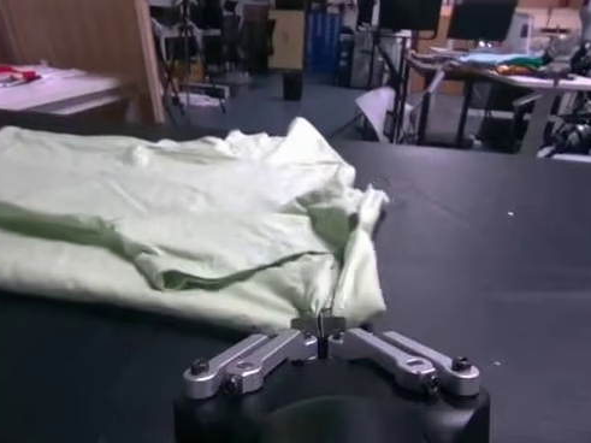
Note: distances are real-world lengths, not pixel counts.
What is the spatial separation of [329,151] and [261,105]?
170.35 inches

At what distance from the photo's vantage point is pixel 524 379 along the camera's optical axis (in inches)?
8.53

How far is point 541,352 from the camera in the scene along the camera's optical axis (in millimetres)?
236

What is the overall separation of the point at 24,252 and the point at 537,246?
1.384ft

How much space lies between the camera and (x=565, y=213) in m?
0.407

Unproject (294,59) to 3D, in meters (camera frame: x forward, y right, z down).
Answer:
(6.845, -0.020, -2.778)

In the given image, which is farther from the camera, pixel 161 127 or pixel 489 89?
pixel 489 89

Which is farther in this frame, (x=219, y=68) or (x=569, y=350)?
(x=219, y=68)

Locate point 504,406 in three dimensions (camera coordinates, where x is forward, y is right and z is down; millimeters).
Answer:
(201, 109, 96)

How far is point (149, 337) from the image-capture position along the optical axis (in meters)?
0.245

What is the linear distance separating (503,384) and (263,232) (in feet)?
0.663

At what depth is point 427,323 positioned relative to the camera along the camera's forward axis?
256mm

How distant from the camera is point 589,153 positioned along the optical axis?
2379 millimetres

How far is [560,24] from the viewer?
5.597 metres

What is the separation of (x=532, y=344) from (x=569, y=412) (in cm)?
4.8

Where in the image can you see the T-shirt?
(129, 205)

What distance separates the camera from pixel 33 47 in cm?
144.4

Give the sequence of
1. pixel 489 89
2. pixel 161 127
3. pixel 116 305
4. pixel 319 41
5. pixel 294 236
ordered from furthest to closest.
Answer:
pixel 319 41, pixel 489 89, pixel 161 127, pixel 294 236, pixel 116 305
